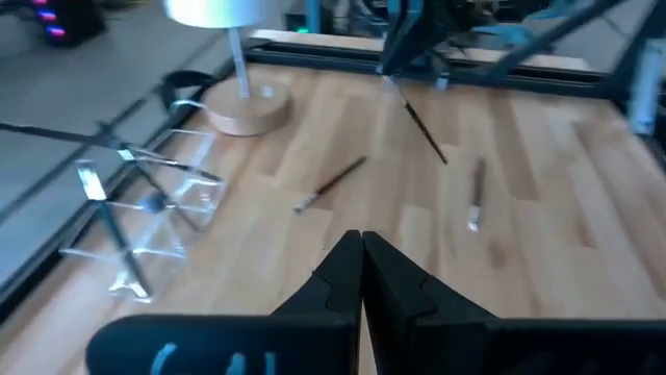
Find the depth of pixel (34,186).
1638mm.
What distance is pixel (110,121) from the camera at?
2041mm.
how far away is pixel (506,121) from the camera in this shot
573mm.
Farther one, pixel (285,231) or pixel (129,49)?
Pixel (129,49).
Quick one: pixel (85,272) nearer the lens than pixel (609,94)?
Yep.
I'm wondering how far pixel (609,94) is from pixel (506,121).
235mm.
